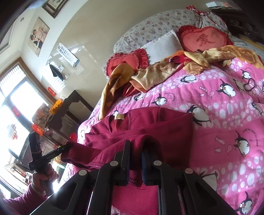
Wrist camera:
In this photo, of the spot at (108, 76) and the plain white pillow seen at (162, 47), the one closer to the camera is the plain white pillow seen at (162, 47).
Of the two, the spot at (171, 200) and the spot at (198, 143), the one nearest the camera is the spot at (171, 200).
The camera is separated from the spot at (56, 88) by 65.8 inches.
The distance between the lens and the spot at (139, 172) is 4.0 inches.
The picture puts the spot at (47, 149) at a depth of 62.9 inches.
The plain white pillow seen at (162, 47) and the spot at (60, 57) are 61.9 inches apart.
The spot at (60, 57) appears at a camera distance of 44.5 inches.
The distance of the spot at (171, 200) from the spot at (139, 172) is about 2.6 inches.
